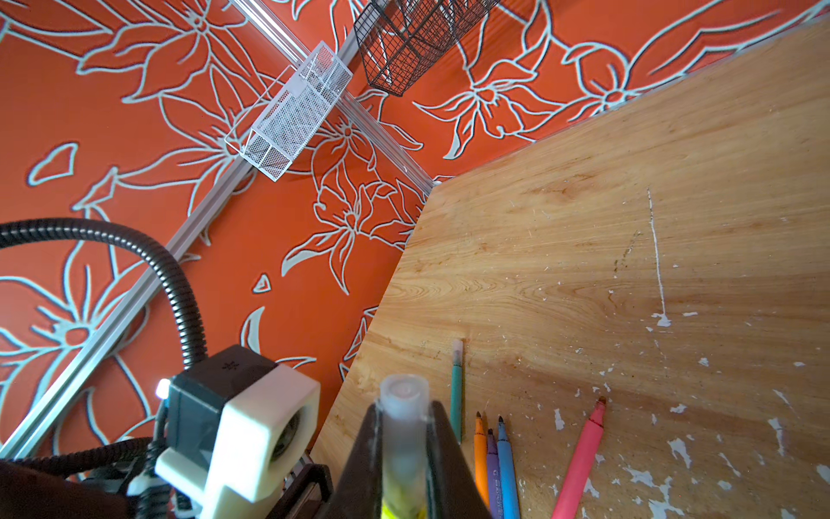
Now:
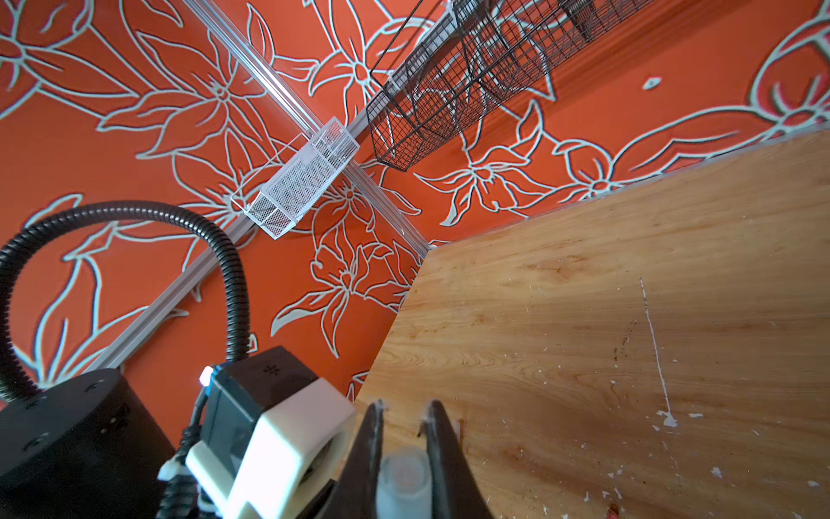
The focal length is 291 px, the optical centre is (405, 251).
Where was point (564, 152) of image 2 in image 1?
[575, 59]
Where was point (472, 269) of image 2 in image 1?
[476, 200]
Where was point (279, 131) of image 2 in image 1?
[266, 64]
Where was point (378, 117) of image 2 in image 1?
[369, 37]
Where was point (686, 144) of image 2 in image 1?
[715, 34]
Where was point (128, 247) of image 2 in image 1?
[131, 195]
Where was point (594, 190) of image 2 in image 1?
[607, 102]
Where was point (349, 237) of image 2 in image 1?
[351, 177]
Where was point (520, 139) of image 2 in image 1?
[526, 48]
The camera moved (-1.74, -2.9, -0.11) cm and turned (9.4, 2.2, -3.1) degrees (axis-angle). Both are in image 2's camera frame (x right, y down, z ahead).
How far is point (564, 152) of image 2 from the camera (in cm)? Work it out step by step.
Match in image 1: (575, 59)
Lens distortion: small, but non-square pixels can throw off triangulation
Depth by eye ≈ 55.0 cm
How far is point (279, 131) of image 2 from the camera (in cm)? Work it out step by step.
Match in image 1: (266, 64)
Lens distortion: small, but non-square pixels can throw off triangulation
Depth by eye ≈ 73.5 cm
